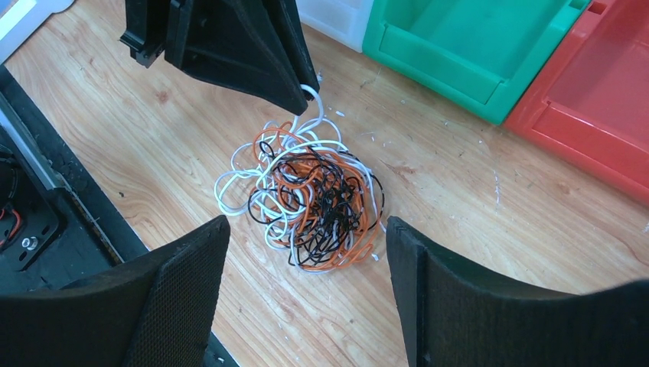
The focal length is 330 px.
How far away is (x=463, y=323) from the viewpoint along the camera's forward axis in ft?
0.228

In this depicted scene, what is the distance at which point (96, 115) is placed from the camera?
372 mm

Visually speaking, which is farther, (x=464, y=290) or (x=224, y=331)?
(x=224, y=331)

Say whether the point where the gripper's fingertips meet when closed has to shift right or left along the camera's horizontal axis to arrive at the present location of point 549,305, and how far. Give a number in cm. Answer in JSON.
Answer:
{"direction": "right", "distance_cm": 3.7}

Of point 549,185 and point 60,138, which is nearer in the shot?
point 549,185

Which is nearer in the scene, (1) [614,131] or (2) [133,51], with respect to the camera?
(2) [133,51]

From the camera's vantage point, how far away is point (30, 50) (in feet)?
1.423

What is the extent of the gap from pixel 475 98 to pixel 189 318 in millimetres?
217

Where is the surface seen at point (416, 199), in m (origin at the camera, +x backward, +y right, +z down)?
(-0.255, 0.074, 0.014)

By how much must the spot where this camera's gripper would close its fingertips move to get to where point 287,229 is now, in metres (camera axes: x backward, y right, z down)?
(-0.089, -0.019, 0.015)

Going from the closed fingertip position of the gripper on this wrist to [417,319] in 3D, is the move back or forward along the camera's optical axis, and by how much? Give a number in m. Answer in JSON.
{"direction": "back", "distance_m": 0.047}

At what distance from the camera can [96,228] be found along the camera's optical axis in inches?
13.40

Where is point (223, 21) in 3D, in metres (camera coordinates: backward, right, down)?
(-0.167, -0.050, -0.082)

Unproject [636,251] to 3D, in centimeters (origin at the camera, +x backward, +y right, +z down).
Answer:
(-21.0, 20.3, 4.5)

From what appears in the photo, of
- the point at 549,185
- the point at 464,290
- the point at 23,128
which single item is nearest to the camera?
the point at 464,290

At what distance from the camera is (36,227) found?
341 mm

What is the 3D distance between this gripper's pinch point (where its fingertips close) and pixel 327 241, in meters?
0.091

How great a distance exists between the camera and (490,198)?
0.790 feet

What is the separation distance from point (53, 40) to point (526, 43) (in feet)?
1.792

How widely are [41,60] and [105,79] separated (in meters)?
0.123

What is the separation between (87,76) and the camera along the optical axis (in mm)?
392

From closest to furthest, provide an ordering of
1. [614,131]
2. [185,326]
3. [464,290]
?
[464,290], [185,326], [614,131]

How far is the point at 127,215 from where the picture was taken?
0.326 meters

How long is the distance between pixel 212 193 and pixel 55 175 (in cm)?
21.6

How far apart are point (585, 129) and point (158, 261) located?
0.235 metres

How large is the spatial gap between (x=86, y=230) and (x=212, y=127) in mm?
171

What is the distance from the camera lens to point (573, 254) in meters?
0.219
